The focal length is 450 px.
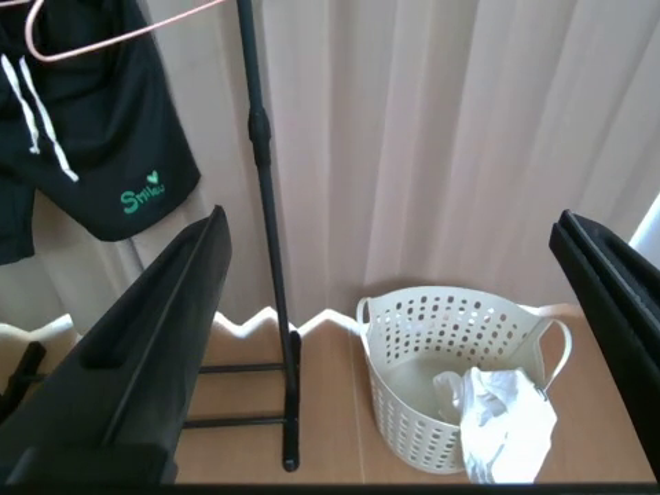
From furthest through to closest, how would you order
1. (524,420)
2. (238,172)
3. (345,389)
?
(345,389)
(238,172)
(524,420)

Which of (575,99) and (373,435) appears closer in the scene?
(575,99)

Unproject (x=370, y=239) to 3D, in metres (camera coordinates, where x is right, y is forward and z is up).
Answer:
(0.114, 1.235, 0.021)

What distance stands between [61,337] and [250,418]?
667 mm

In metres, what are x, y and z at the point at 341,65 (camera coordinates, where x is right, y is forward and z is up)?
(0.026, 0.940, 0.381)

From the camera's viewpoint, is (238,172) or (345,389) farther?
(345,389)

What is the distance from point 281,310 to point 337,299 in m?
0.472

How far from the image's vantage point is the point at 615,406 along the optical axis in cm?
123.4

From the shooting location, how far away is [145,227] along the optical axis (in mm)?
897

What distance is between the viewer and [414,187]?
1141 millimetres

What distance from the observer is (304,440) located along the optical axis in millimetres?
1182

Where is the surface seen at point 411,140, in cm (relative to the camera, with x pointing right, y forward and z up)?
(19.3, 104.4, 24.9)

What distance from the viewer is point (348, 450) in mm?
1164

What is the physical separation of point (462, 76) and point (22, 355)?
1.423m

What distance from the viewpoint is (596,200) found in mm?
1176

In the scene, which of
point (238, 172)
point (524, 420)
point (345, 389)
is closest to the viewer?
point (524, 420)

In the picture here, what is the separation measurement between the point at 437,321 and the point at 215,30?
0.871 meters

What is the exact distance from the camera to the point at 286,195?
1.099m

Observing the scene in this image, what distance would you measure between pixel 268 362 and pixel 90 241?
58.4 cm

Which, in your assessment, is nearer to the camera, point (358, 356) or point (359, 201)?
point (359, 201)

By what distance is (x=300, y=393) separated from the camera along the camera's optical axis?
1285mm

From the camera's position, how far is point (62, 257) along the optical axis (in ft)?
3.888

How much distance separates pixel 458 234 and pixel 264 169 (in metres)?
0.681
